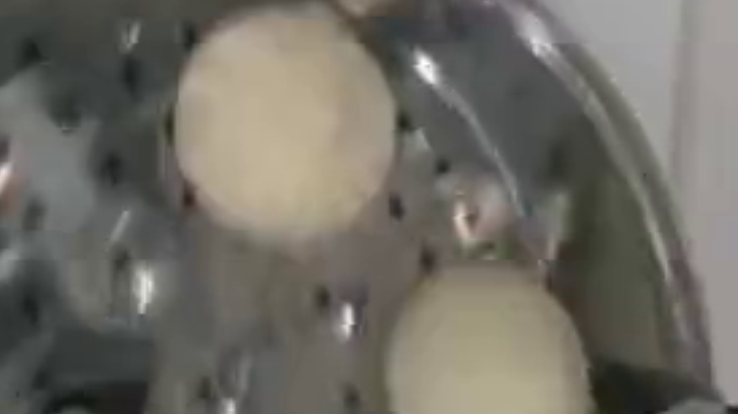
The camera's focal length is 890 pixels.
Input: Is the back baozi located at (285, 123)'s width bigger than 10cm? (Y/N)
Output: N
